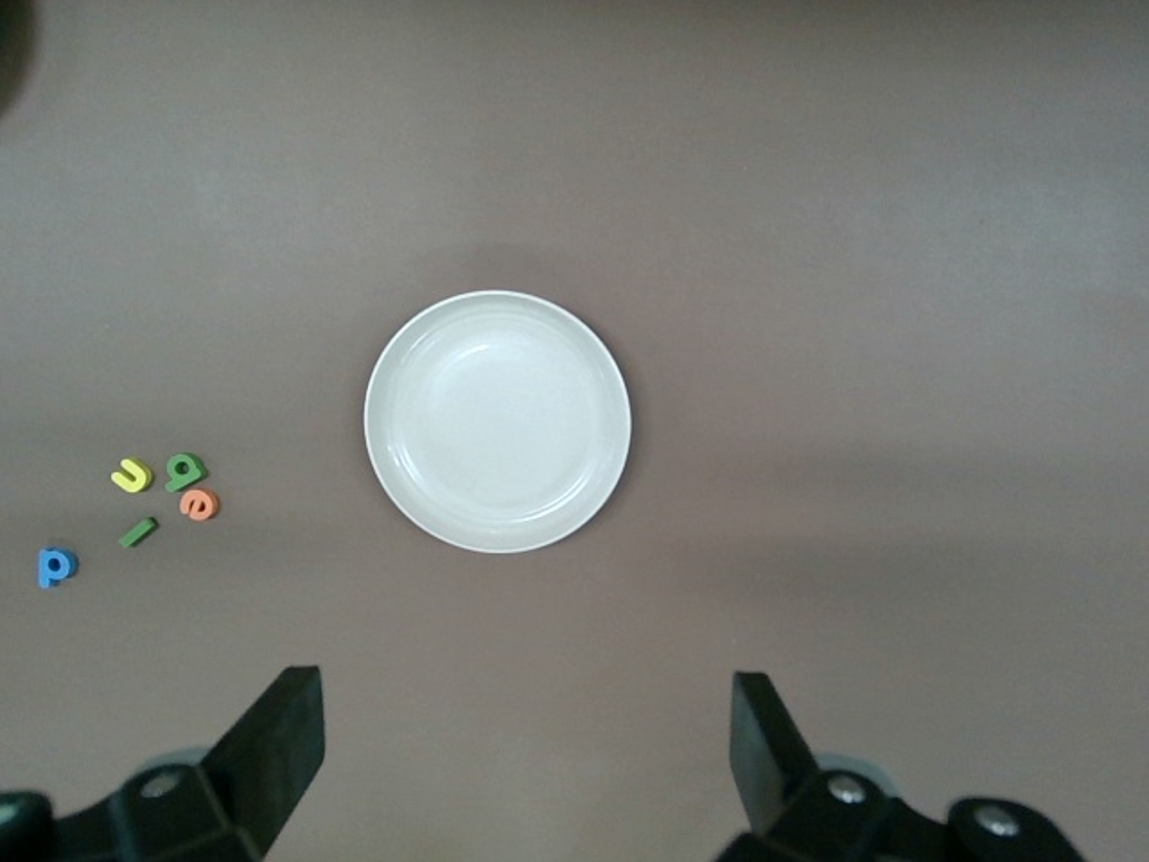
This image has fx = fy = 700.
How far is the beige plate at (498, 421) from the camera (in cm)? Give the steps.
Actual span ~ 20.0 cm
Opposite edges: (403, 327), (592, 516)
Span in pixels = sqrt((592 - 403)**2 + (516 - 327)**2) = 267 px
Depth = focal length * actual span / span in pixels = 700 * 20.0 / 267 = 52.4 cm
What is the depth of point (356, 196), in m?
0.515
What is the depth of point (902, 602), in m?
0.563
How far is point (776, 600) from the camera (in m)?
0.564
